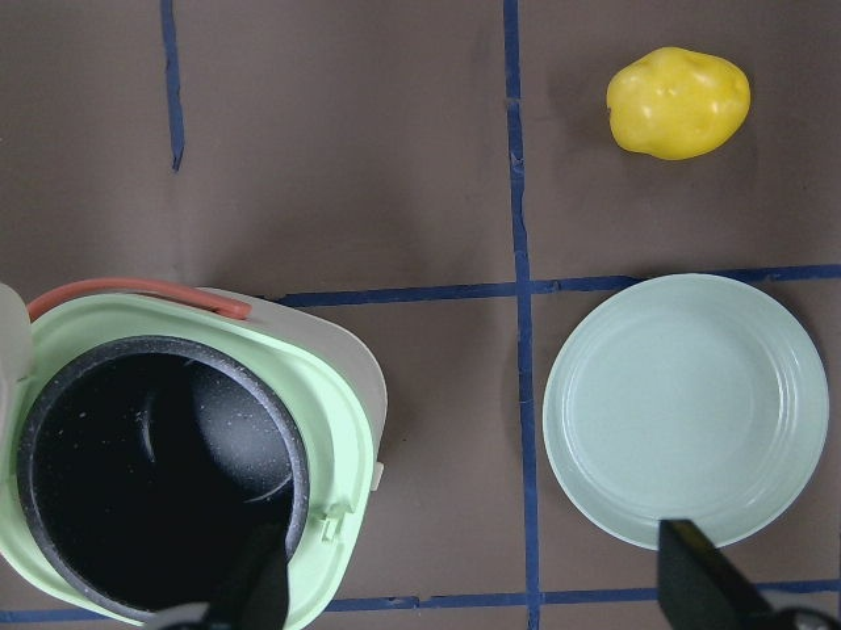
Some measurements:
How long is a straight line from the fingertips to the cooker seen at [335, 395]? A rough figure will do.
approximately 14cm
